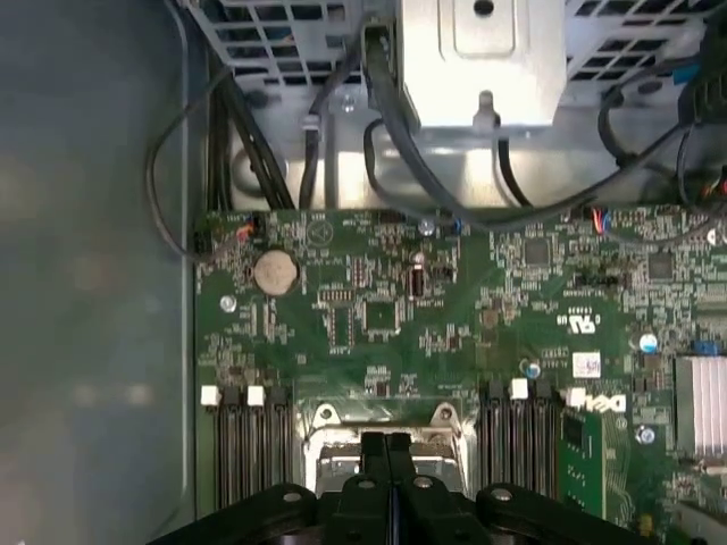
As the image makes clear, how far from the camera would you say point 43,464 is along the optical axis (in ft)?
0.385

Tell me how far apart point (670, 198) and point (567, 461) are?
13.8 centimetres

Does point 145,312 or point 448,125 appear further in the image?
point 145,312

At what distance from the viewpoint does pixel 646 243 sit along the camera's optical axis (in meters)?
0.209

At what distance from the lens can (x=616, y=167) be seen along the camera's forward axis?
0.224 m

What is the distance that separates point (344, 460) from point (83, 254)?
133 millimetres

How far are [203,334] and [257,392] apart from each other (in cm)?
4.2

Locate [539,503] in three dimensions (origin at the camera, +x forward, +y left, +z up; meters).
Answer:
(0.104, -0.041, -0.053)

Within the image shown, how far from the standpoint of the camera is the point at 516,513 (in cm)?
10.0

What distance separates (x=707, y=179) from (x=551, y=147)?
0.072 meters

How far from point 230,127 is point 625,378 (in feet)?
0.751

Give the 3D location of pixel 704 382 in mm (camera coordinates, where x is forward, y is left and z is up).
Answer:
(200, -154, -47)

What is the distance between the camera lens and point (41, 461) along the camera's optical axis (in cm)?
11.6

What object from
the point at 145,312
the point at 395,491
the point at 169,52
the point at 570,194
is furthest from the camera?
the point at 570,194

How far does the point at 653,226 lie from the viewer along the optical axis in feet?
0.691

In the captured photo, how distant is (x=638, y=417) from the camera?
208 millimetres

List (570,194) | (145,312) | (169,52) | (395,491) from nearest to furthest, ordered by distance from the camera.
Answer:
(395,491) → (145,312) → (169,52) → (570,194)

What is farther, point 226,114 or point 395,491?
point 226,114

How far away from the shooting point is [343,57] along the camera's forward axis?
19.4cm

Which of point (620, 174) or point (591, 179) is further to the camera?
point (591, 179)

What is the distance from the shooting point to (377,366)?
0.212m

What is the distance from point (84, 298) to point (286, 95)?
147mm

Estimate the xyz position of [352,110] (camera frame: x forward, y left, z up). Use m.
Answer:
(0.228, 0.004, 0.085)
